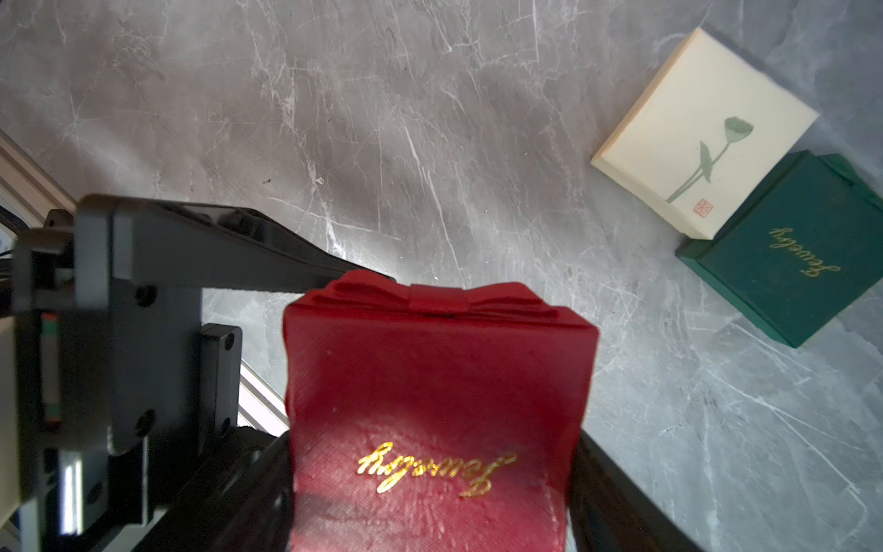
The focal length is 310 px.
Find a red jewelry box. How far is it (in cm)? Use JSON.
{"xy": [439, 380], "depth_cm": 8.2}
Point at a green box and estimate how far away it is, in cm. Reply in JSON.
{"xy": [792, 259], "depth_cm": 19.7}
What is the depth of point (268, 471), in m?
0.08
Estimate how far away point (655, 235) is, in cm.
24.2
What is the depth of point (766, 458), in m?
0.25
